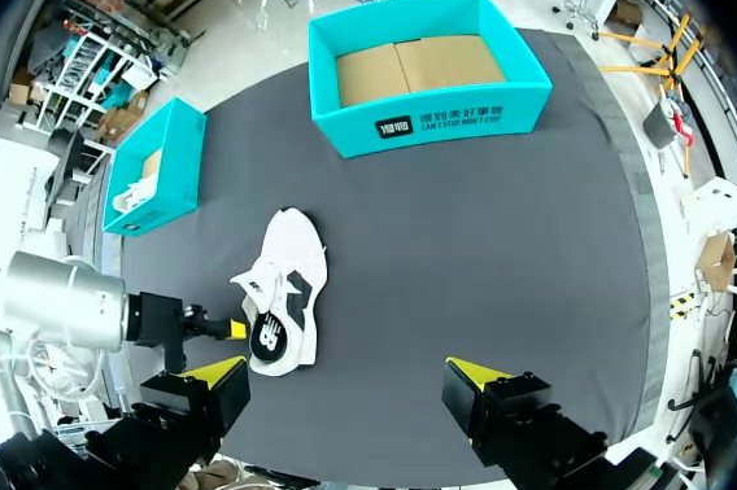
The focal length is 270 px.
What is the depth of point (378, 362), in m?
0.442
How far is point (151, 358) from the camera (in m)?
0.656
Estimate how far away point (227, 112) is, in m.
0.615
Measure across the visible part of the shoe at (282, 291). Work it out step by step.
Actual size ≈ 25.1 cm
Endpoints: (268, 223), (299, 364)
Size in pixels = √((299 - 268)² + (364 - 223)²) = 144 px
